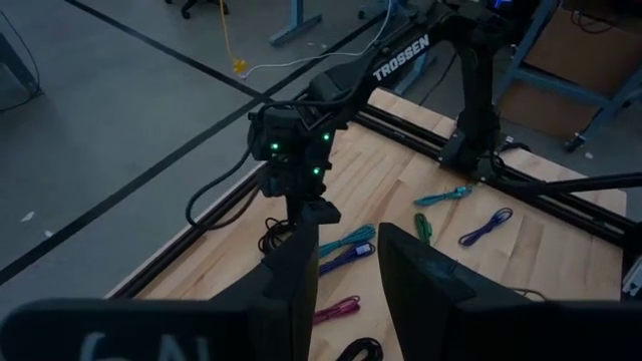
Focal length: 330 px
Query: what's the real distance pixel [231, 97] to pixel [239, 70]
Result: About 0.34 metres.
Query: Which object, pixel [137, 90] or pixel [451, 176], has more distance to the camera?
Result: Pixel [137, 90].
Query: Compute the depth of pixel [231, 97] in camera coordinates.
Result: About 2.36 metres.
